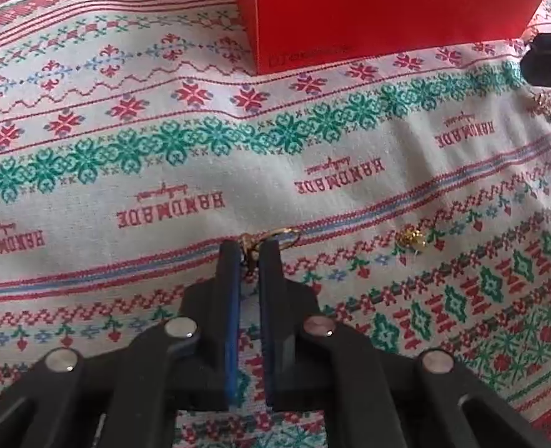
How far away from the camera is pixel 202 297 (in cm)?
9.7

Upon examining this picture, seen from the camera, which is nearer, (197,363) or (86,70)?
(197,363)

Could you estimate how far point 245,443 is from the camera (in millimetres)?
111

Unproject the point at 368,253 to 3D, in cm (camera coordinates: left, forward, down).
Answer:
(-3.5, 14.4, 1.2)

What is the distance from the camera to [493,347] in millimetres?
128

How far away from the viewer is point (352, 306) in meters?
0.134

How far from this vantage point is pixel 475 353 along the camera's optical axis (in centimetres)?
12.8

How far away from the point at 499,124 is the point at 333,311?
0.412 feet

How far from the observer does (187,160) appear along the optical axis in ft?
0.460

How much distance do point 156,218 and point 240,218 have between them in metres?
0.031

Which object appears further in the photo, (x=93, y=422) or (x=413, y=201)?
(x=413, y=201)

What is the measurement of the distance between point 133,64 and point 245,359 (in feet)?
0.437

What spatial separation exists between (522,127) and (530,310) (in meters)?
0.095

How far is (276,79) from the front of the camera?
0.563 feet

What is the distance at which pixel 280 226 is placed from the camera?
0.143 meters

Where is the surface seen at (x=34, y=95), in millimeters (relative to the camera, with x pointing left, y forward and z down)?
(109, 141, -54)

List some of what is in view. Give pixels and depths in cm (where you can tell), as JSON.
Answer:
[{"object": "patterned bedspread", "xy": [14, 113], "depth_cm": 13.7}, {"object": "small gold hoop earring", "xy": [249, 243]}, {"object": "gold stud", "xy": [410, 240], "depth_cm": 14.6}]

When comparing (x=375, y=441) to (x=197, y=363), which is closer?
(x=375, y=441)
